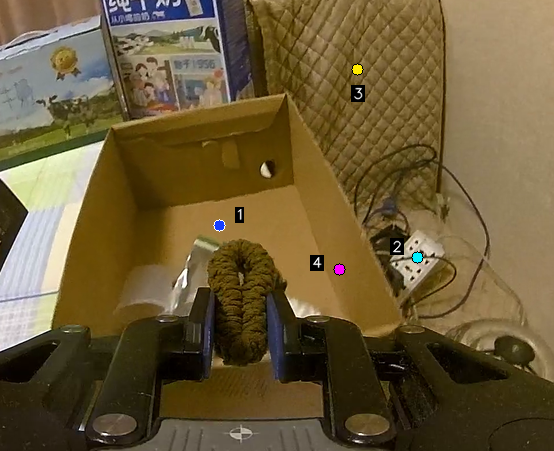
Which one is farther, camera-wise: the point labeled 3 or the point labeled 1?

point labeled 3

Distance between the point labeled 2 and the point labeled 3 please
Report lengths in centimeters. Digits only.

37.8

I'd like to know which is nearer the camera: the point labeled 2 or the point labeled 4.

point labeled 4

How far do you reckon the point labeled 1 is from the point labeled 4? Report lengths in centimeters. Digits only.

18.5

